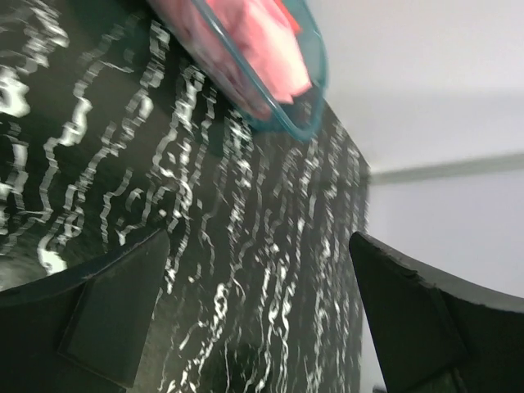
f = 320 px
Should the tub seen at (x=304, y=115) go left or right, in this view, to end up in line with the gripper? -> left
Is it at most 70 cm in a straight line from the gripper's fingertips to the pink cloth seen at (x=266, y=57)? Answer yes or no. -> yes
do the fingertips undershoot the tub seen at (x=304, y=115) when the gripper goes 20 cm forward? Answer yes or no. -> yes
